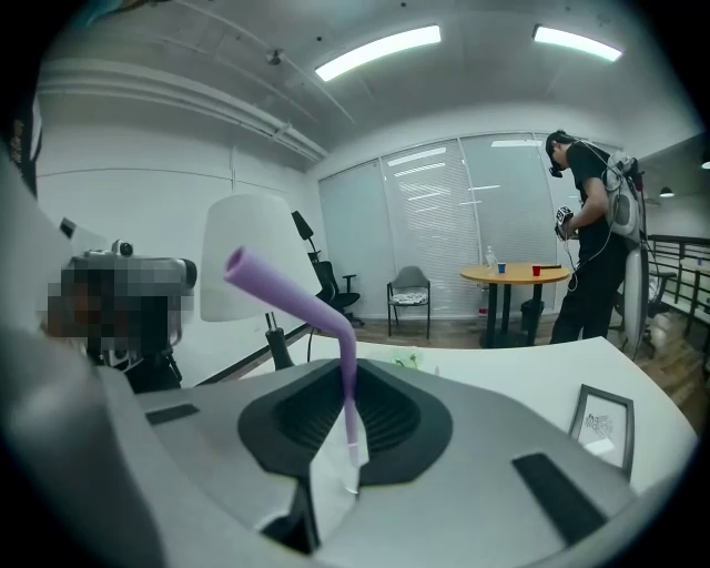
1. Distance of the point at x=403, y=247 from the lens, in m?
That's 2.16 m.
2. Depth estimate for the point at x=372, y=185, please. (Unit: m)
2.19 m.
3. With the point at x=470, y=225 as zero, what's the depth of the point at x=367, y=124, in m?
Around 0.26 m deeper.
4. Determine the distance from the point at x=372, y=185 to the point at x=470, y=225. (Unit: m)
Around 1.42 m, point to point.
5. Give me the depth of the point at x=392, y=156. (Unit: m)
Its depth is about 1.98 m.
